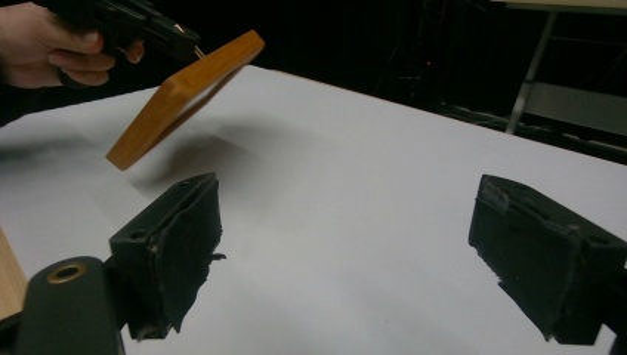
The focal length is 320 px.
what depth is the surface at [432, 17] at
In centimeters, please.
197.7

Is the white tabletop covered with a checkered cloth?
No, it looks plain.

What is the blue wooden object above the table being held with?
The wooden object is orange-brown, not blue, and it is held with a black tool in someone's hand.

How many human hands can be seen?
There is one human hand in view.

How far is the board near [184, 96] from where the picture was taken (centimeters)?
23.2

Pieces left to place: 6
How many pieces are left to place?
There are 6 pieces left to place.

